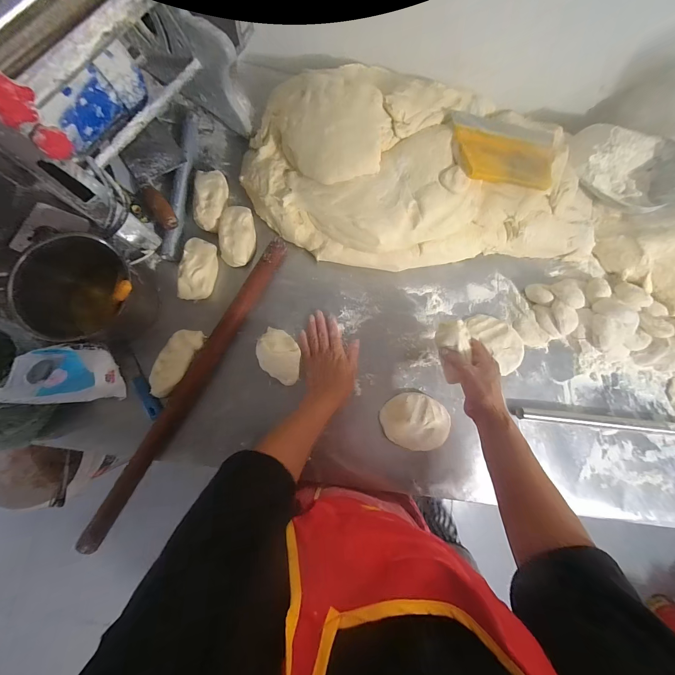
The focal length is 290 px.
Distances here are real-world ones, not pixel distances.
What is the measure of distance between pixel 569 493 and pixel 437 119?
0.692 meters

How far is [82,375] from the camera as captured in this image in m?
0.408

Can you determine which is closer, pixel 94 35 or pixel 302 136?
pixel 94 35

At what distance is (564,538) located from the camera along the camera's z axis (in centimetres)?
31.8

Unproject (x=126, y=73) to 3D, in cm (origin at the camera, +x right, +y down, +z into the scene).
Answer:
(-29.8, -37.3, 41.4)

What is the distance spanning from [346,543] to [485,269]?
21.25 inches

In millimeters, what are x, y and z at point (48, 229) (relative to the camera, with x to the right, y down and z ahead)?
(-440, -164, 448)

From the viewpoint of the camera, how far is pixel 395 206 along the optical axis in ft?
1.577

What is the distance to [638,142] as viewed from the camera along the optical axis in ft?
1.645

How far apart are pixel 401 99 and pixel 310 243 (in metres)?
0.269

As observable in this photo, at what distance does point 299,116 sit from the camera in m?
0.481

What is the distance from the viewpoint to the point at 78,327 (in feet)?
1.604

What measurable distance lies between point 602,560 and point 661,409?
468 millimetres

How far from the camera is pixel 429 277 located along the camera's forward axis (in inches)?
22.40

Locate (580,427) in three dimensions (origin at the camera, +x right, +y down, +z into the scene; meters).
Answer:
(0.453, 0.167, 0.546)

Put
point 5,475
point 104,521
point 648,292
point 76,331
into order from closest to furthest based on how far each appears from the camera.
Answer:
point 104,521, point 76,331, point 648,292, point 5,475

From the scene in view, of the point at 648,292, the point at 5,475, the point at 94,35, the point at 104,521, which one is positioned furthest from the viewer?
the point at 5,475

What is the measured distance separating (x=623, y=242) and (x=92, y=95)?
0.881 meters

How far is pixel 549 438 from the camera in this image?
53.7 centimetres

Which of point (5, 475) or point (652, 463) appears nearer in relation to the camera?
point (652, 463)

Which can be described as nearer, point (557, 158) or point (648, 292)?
point (557, 158)

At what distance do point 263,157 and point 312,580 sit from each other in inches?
23.21

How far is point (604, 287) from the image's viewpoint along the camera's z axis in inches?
21.42
